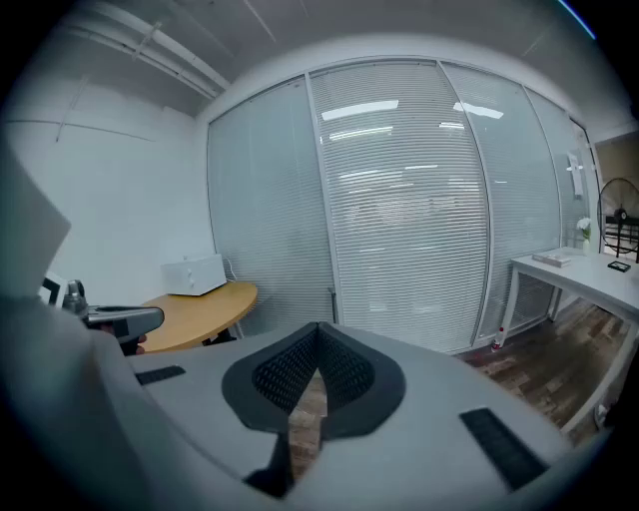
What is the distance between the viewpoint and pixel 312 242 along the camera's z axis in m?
0.868

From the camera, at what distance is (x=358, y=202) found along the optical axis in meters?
0.762

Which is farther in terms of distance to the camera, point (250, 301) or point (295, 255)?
point (295, 255)

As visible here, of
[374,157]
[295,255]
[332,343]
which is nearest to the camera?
[332,343]

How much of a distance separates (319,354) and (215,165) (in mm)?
1421

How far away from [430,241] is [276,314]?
3.556 ft

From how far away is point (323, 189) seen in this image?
791 millimetres

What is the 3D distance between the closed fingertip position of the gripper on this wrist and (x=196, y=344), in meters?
0.638

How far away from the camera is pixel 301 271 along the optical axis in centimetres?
91.3

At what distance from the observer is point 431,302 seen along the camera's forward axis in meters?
0.729

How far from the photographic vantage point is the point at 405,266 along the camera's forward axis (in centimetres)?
74.6

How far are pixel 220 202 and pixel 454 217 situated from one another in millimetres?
1519

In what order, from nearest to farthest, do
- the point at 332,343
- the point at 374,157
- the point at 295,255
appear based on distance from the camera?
the point at 332,343 → the point at 374,157 → the point at 295,255

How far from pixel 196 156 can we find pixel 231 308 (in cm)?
119.9

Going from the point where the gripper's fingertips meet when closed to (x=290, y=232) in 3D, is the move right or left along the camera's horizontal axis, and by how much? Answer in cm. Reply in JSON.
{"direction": "left", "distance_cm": 18.4}

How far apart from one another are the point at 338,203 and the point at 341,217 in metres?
0.078

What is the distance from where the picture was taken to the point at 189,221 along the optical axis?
876 mm

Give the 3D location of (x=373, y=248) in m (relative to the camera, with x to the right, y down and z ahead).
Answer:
(0.279, -0.027, 0.780)

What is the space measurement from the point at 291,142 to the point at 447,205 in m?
0.969

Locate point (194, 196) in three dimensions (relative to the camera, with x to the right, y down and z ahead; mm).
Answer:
(-963, -430, 897)

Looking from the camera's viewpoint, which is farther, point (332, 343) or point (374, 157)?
point (374, 157)

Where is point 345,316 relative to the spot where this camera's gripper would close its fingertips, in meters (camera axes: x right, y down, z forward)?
(0.155, 0.339, 0.768)

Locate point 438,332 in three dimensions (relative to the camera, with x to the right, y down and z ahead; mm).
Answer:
(730, 500, 735)

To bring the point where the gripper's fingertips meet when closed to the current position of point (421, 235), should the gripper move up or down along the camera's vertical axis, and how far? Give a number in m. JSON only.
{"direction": "up", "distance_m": 0.147}

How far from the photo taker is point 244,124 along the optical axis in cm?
84.4

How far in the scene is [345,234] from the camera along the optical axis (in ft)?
2.647
